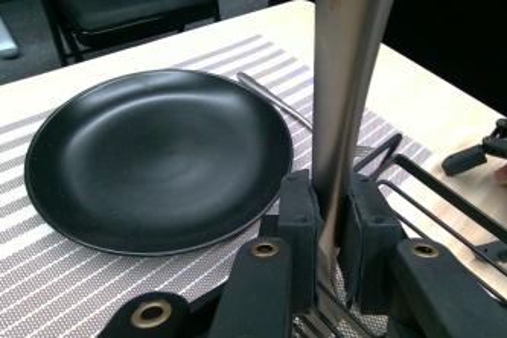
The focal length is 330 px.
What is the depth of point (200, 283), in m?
0.238
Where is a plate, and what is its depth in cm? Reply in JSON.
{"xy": [157, 160], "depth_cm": 29.2}
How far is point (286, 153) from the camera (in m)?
0.293
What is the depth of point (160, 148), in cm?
30.0
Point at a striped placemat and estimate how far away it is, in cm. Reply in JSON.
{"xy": [55, 285], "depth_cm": 22.3}
